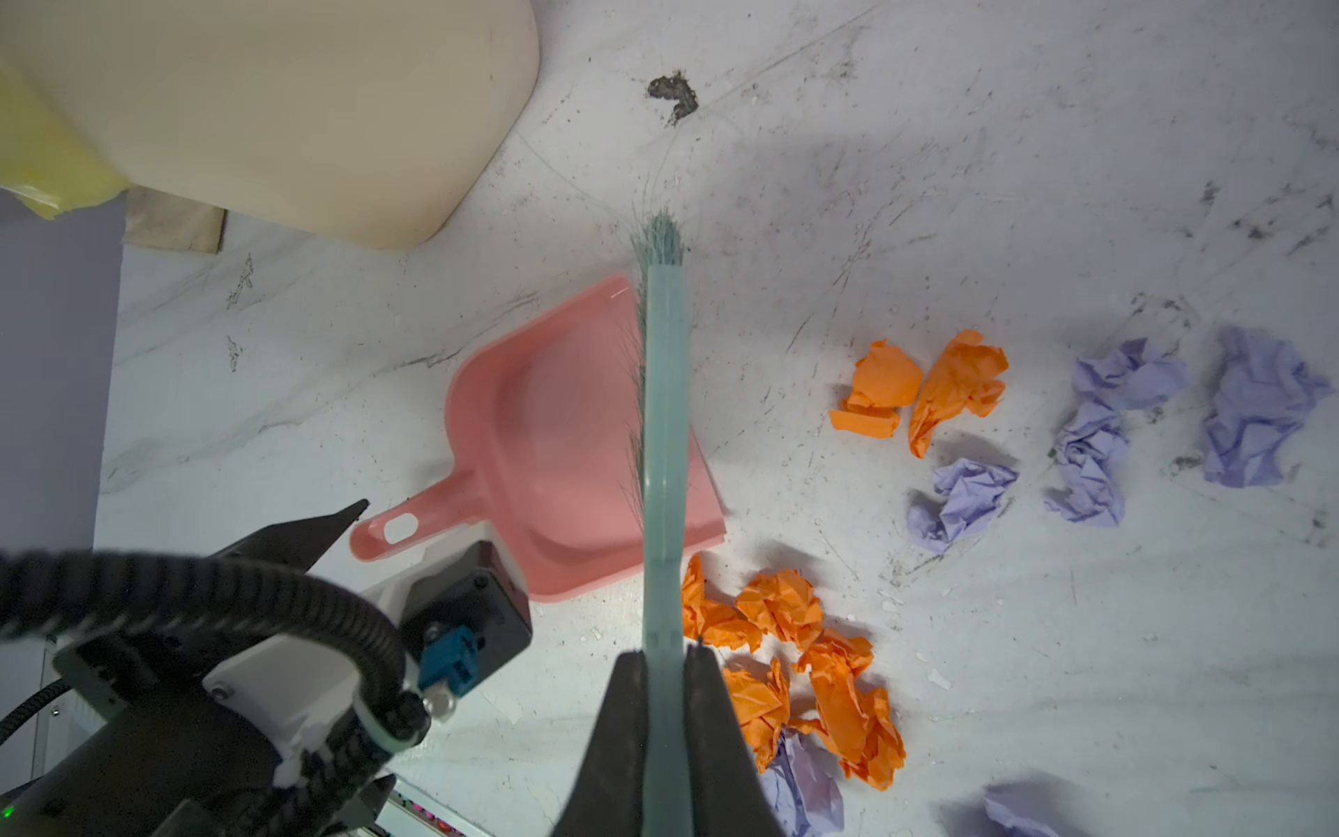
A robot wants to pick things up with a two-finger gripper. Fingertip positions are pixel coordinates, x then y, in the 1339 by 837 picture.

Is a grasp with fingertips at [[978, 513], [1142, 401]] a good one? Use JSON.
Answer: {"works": false, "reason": "finger_hits_object"}

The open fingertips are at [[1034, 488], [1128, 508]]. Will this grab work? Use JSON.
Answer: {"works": true}

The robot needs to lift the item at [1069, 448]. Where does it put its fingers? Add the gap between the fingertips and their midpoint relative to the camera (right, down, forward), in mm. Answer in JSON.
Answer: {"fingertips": [[1087, 546], [1150, 318]], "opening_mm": 89, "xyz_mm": [185, 11, 190]}

